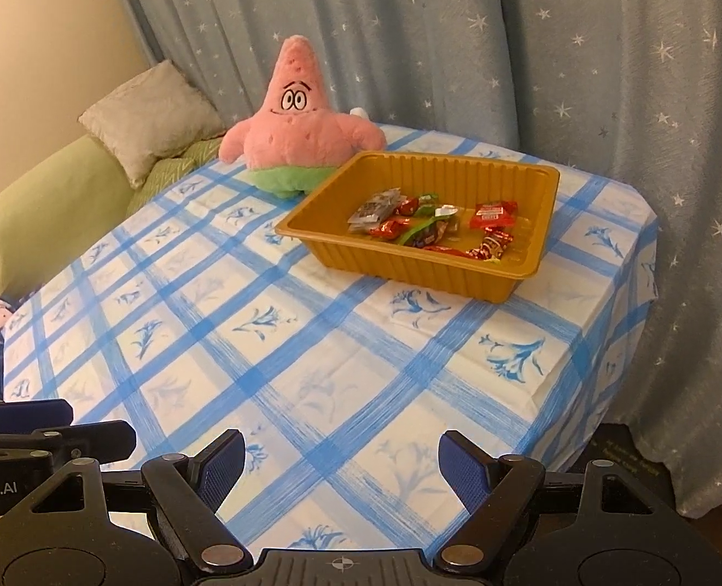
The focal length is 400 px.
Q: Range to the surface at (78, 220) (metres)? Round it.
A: I'd say 1.25 metres.
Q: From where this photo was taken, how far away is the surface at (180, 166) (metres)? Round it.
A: Estimated at 1.15 metres.
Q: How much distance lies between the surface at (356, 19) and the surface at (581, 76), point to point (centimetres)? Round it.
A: That's roughly 46 centimetres.
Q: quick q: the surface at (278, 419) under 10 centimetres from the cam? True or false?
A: False
